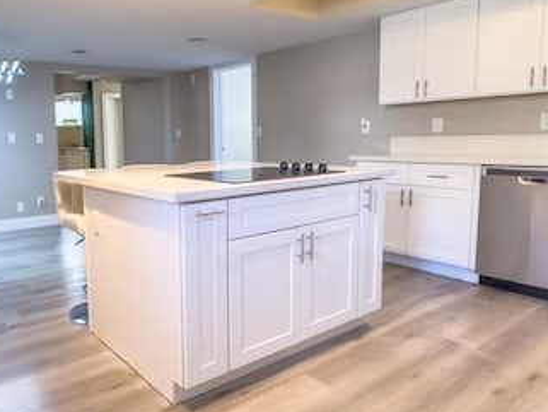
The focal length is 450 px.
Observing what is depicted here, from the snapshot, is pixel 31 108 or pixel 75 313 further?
pixel 31 108

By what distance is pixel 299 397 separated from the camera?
1940mm

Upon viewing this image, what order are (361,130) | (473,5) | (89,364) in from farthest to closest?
1. (361,130)
2. (473,5)
3. (89,364)

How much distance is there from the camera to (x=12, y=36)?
3484mm

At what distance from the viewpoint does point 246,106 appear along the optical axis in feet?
19.8

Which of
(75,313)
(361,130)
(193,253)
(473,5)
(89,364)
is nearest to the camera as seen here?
(193,253)

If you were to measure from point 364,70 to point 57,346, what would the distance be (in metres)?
3.51

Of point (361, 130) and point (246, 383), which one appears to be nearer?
point (246, 383)

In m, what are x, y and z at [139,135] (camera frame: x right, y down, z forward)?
(-2.22, -1.14, 6.88)

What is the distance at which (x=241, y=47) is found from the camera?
467cm

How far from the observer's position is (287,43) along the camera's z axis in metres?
4.67

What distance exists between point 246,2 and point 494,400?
263 cm

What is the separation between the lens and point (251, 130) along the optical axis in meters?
5.57

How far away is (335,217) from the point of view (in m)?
2.25

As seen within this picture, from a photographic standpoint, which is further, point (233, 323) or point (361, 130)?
point (361, 130)

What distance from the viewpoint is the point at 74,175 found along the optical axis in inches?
85.5

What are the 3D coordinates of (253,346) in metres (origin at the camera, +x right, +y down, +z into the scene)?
(-0.11, 0.59, 1.95)

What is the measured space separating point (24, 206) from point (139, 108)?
8.71 feet

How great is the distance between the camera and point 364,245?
2.47 m

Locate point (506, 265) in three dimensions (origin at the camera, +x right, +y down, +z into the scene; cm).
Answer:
(141, 37, 334)

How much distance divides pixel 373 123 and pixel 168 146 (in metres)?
3.29

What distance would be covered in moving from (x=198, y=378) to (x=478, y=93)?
2.88 m

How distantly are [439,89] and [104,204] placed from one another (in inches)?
109
